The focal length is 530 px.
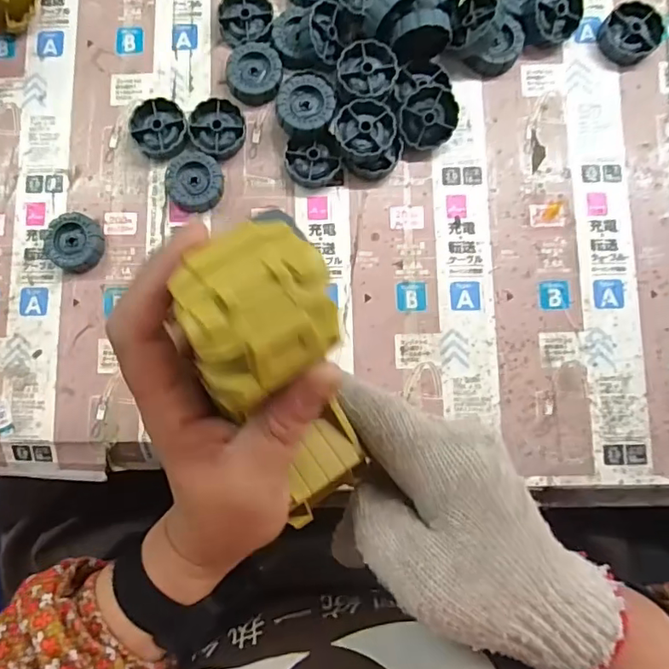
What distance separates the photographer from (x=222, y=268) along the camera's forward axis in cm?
17.7

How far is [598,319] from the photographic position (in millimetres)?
381

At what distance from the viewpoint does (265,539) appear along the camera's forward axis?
0.241 metres

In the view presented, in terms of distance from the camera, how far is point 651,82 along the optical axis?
1.332ft

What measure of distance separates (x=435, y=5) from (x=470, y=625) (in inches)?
14.14

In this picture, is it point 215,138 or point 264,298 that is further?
point 215,138

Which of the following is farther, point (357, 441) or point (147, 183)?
point (147, 183)

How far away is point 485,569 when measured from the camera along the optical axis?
223 mm

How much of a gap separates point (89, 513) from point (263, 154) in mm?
305

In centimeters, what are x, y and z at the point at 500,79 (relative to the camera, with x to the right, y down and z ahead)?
(11.5, -18.0, 39.8)

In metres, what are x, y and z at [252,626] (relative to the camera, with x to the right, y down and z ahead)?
(-0.049, 0.174, 0.305)

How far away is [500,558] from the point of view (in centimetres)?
22.6

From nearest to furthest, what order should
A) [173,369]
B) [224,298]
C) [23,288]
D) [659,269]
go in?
1. [224,298]
2. [173,369]
3. [23,288]
4. [659,269]

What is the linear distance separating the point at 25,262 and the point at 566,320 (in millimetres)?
373

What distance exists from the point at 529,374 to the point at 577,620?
0.549 ft

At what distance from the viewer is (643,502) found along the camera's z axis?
379mm

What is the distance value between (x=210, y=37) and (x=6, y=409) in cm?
29.9

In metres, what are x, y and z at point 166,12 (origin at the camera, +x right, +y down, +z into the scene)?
(-0.122, -0.232, 0.376)

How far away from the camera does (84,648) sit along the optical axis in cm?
23.4

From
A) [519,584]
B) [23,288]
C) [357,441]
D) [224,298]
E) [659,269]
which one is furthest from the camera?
[659,269]

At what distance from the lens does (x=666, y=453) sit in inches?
14.60

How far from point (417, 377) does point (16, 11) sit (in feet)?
1.240

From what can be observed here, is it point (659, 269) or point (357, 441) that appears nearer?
point (357, 441)
